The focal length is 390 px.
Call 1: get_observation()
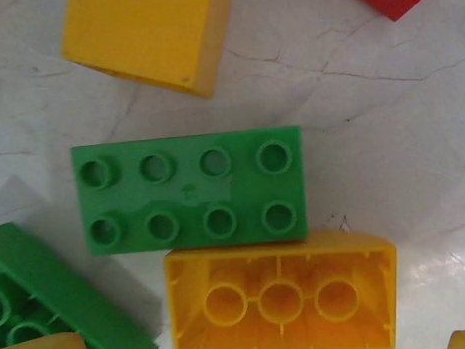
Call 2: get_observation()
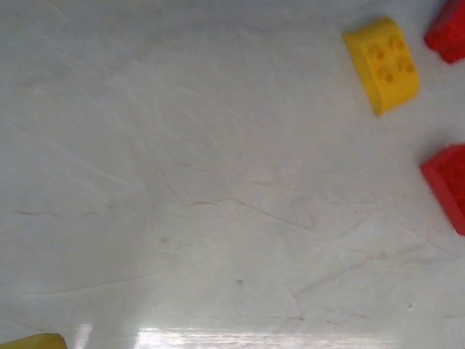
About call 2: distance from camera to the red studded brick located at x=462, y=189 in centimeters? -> 28.0 cm.
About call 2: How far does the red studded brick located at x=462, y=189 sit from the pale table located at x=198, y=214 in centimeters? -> 18.9 cm.
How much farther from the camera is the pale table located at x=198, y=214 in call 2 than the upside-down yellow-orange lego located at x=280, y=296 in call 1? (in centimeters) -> 15.4 cm.
